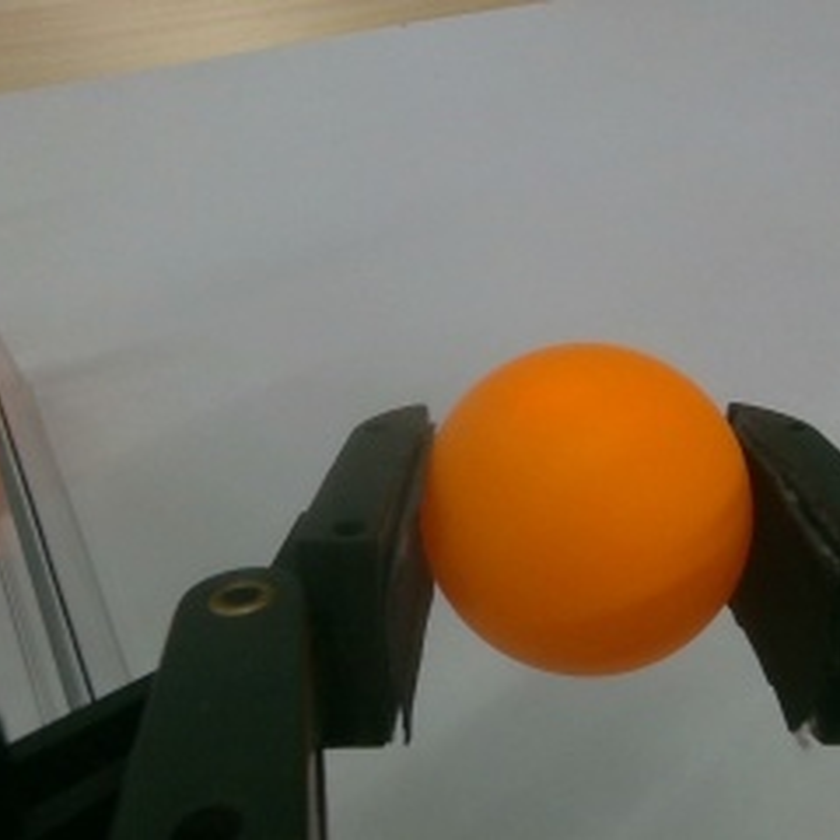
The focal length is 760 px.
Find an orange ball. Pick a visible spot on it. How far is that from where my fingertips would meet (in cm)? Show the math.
Where the fingertips would meet: at (573, 463), depth ≈ 11.2 cm
Orange ball: at (589, 484), depth ≈ 7.2 cm
Forward = object depth − fingertip depth = 7.2 − 11.2 = -4.0 cm
Right of the fingertips ≈ -0.2 cm
Down from the fingertips ≈ 0.0 cm
Distance = √(forward² + right² + down²) = √((-4.0)² + (-0.2)² + 0.0²) = 4.0 cm
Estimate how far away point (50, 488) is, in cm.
19.3
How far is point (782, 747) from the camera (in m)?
0.194
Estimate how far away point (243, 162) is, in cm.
26.3
